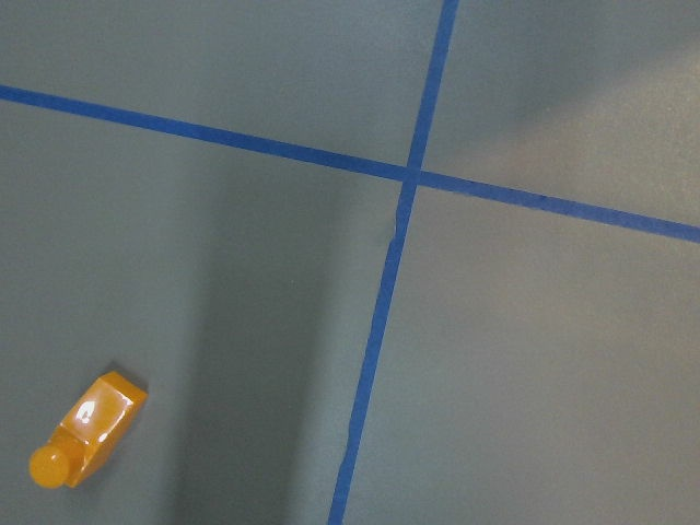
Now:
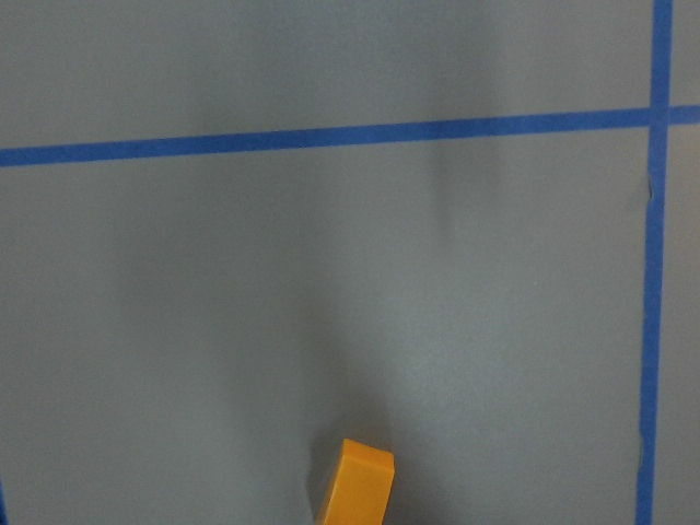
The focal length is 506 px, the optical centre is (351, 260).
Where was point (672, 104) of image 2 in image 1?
[422, 169]
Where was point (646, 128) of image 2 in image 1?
[401, 182]
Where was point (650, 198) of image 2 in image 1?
[393, 236]
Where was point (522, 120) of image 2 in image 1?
[308, 151]
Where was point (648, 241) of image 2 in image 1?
[385, 270]
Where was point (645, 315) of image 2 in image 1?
[373, 330]
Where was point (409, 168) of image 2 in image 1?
[216, 165]
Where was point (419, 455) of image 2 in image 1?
[169, 401]
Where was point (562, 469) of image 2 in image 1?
[282, 445]
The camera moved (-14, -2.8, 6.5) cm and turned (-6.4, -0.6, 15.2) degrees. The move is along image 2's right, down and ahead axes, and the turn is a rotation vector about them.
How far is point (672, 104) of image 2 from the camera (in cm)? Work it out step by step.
Match in image 1: (422, 169)
Lens distortion: small
With the camera's turn undone = (422, 169) rotated by (6.4, 0.6, -15.2) degrees = (395, 93)
Disparity in x = 395 - 672 = -277 px
Pixels from centre = 395 - 351 = 44 px
Depth = (focal length × move right - pixels from centre × move ahead) / disparity = (506 × (-14) - 44 × 6.5) / (-277) = (-7084 - 286) / (-277) = -7370 / (-277) = 26.6 cm
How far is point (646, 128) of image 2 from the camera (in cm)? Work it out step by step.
Match in image 1: (401, 182)
Lens distortion: small
With the camera's turn undone = (401, 182) rotated by (6.4, 0.6, -15.2) degrees = (377, 112)
Disparity in x = 377 - 646 = -269 px
Pixels from centre = 377 - 351 = 26 px
Depth = (focal length × move right - pixels from centre × move ahead) / disparity = (506 × (-14) - 26 × 6.5) / (-269) = (-7084 - 169) / (-269) = -7253 / (-269) = 27.0 cm
